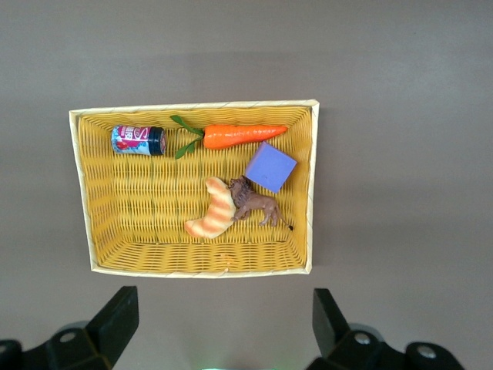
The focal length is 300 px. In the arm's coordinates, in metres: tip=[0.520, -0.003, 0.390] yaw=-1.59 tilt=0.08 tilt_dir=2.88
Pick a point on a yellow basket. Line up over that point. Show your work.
Yellow basket: at (139, 198)
Spot straight below the gripper: (244, 179)
Error right in the picture ≈ -0.195 m
Error up in the picture ≈ -0.039 m
Picture right, in the arm's axes = (cos(yaw), sin(yaw)) = (cos(-1.59), sin(-1.59)) = (-0.019, -1.000)
Picture up, in the arm's axes = (-sin(yaw), cos(yaw)) = (1.000, -0.019)
Move = error right * picture right + error up * picture up = -0.195 * (-0.019, -1.000) + (-0.039) * (1.000, -0.019) = (-0.035, 0.196) m
New position = tip + move = (0.520, -0.003) + (-0.035, 0.196) = (0.485, 0.193) m
Distance to move = sqrt((-0.035)^2 + 0.196^2) = 0.199 m
Already lined up (within 0.02 m)? 0.199 >= 0.02, so no
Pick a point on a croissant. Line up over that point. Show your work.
Croissant: at (209, 227)
Spot straight below the gripper: (244, 179)
Error right in the picture ≈ -0.061 m
Error up in the picture ≈ -0.083 m
Picture right, in the arm's axes = (cos(yaw), sin(yaw)) = (cos(-1.59), sin(-1.59)) = (-0.019, -1.000)
Picture up, in the arm's axes = (-sin(yaw), cos(yaw)) = (1.000, -0.019)
Move = error right * picture right + error up * picture up = -0.061 * (-0.019, -1.000) + (-0.083) * (1.000, -0.019) = (-0.082, 0.063) m
New position = tip + move = (0.520, -0.003) + (-0.082, 0.063) = (0.438, 0.060) m
Distance to move = sqrt((-0.082)^2 + 0.063^2) = 0.103 m
Already lined up (within 0.02 m)? 0.103 >= 0.02, so no
